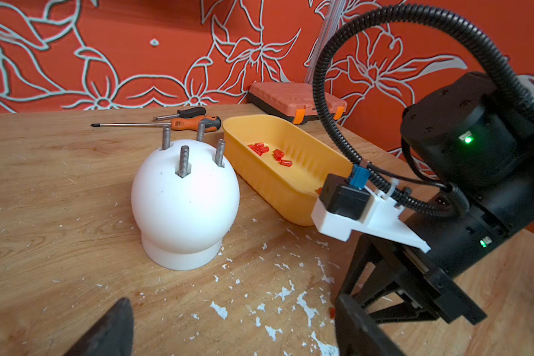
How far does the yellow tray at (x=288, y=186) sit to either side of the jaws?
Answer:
right by 3 in
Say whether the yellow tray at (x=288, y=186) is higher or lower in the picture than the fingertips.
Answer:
higher
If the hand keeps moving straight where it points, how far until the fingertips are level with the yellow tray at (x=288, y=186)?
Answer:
9 in
